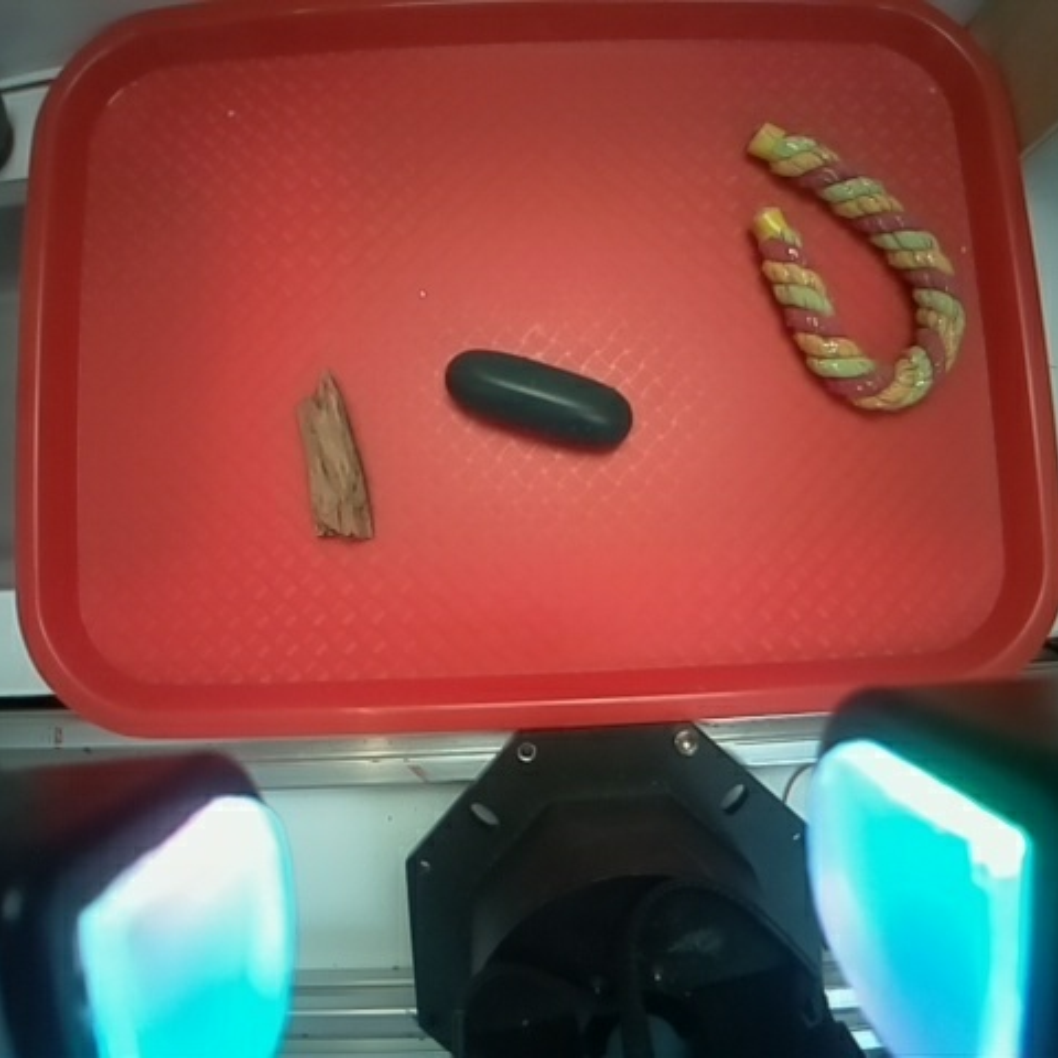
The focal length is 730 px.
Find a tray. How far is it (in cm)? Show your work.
Position in the image: (552, 664)
Opposite edges: (23, 369), (1045, 369)
Apparent size = 1045 - 23 = 1022 px
Physical size ~ 39.8 cm
Distance = focal length * physical size / apparent size = 730 * 39.8 / 1022 = 28.4 cm
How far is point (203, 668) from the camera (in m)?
0.272
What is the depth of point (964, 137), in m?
0.295
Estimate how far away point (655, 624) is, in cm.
27.9
